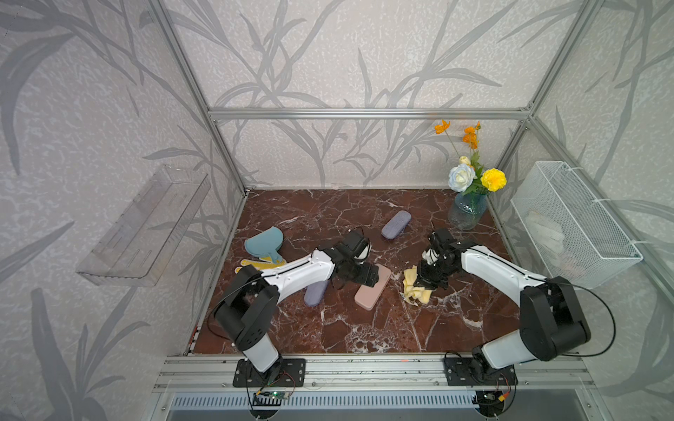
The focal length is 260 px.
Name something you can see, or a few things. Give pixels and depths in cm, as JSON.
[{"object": "pink eyeglass case", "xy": [367, 296], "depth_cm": 87.8}, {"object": "blue-grey fabric eyeglass case", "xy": [314, 292], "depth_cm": 87.7}, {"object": "yellow microfiber cloth", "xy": [411, 292], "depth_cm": 81.6}, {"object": "aluminium front rail", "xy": [323, 374], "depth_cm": 76.7}, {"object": "glass flower vase", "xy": [466, 209], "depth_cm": 100.8}, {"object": "artificial flower bouquet", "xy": [480, 182], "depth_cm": 86.1}]
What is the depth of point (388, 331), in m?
0.830
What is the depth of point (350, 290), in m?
0.919
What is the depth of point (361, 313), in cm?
87.0
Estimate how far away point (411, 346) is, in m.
0.800
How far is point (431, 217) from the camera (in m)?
1.131
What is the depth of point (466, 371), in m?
0.747
